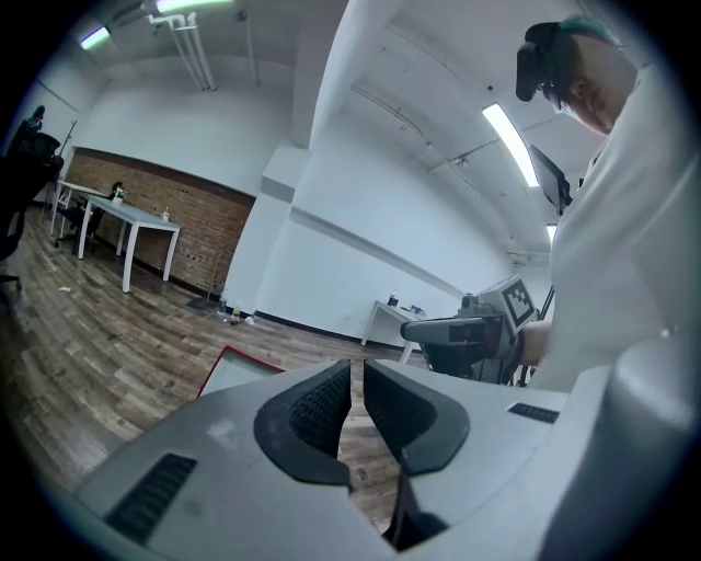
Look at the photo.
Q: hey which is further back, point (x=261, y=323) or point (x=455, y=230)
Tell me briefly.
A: That's point (x=455, y=230).
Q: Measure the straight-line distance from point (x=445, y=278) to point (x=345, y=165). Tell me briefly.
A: Looks like 7.7 feet.
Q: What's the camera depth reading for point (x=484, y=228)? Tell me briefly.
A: It's 9.5 feet away.
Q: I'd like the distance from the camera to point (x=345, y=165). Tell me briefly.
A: It's about 6.2 feet away.
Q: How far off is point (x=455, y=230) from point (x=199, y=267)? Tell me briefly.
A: The distance is about 12.7 feet.
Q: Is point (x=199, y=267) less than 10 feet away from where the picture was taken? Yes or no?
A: Yes.
